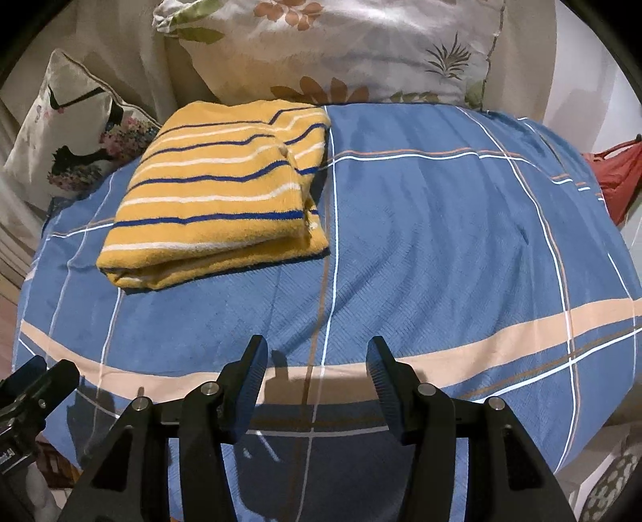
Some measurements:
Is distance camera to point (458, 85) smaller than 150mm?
No
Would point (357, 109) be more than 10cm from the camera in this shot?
Yes
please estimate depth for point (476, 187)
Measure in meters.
0.206
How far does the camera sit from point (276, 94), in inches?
11.8
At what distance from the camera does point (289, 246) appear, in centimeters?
18.3
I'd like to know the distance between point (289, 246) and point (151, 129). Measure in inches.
15.8
